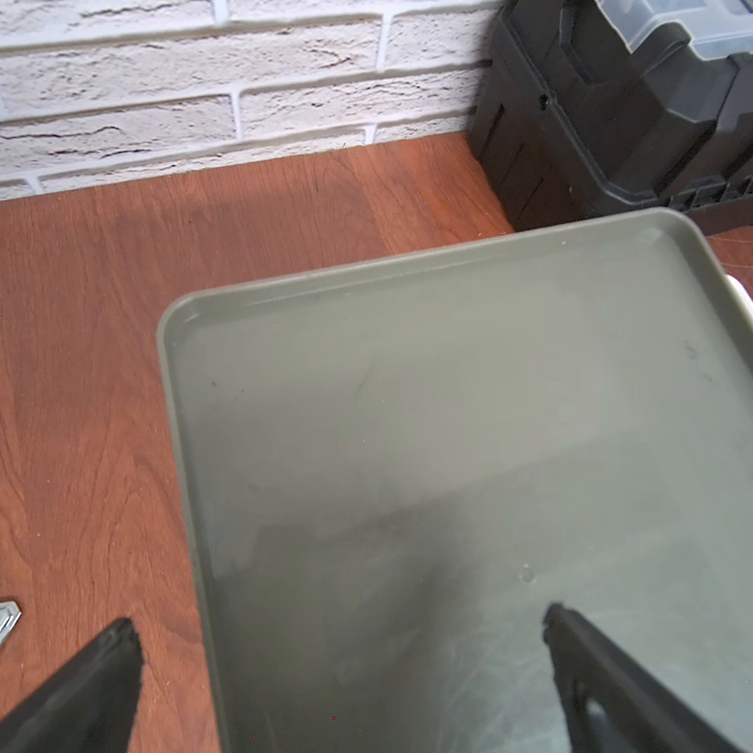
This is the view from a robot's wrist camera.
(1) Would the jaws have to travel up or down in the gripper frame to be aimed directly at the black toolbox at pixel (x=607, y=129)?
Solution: Up
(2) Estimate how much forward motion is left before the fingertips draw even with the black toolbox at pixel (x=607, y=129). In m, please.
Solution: 0.290 metres
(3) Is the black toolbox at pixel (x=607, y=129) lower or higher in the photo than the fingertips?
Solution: Higher
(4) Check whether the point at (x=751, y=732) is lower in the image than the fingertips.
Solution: Yes
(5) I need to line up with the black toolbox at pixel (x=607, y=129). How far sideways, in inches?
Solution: Right: 7.4 inches
